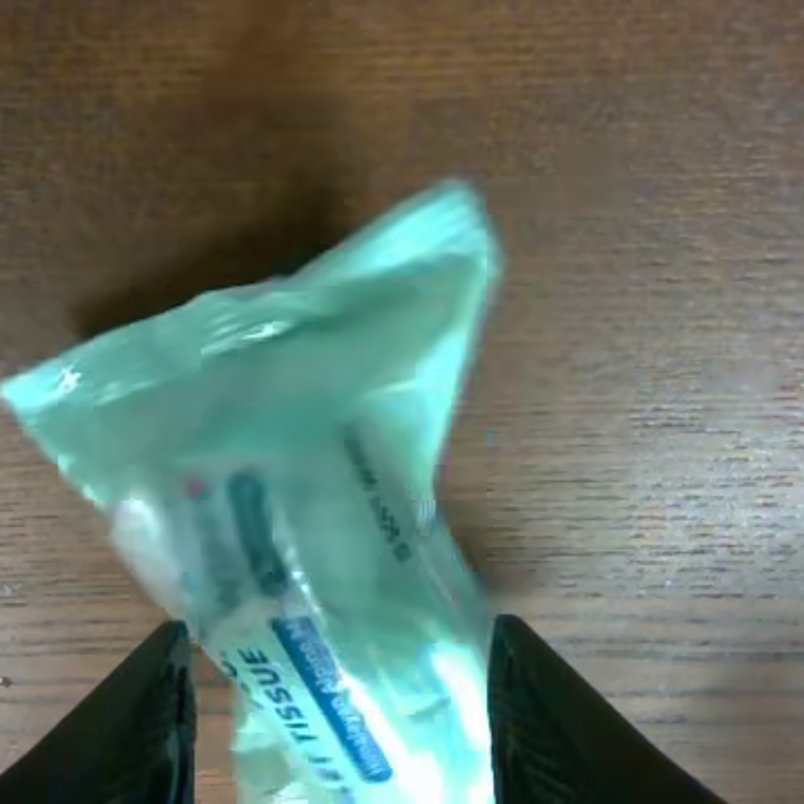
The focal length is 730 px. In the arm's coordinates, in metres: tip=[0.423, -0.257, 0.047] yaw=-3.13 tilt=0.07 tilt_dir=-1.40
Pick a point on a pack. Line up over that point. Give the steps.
Pack: pixel (298, 492)
Going straight down, the gripper lands at: (338, 653)
Gap right in the picture ≈ -0.006 m
Gap up in the picture ≈ 0.020 m
Picture right, in the arm's axes = (cos(yaw), sin(yaw)) = (cos(-3.13), sin(-3.13)) = (-1.000, -0.012)
Picture up, in the arm's axes = (-sin(yaw), cos(yaw)) = (0.012, -1.000)
Move = gap right · picture right + gap up · picture up = -0.006 · (-1.000, -0.012) + 0.020 · (0.012, -1.000) = (0.006, -0.020) m
Goal = tip + move = (0.423, -0.257) + (0.006, -0.020) = (0.429, -0.277) m
Length of the move = √(0.006² + (-0.020)²) = 0.021 m
Lined up before the move (within 0.02 m)? 0.021 ≥ 0.02, so no
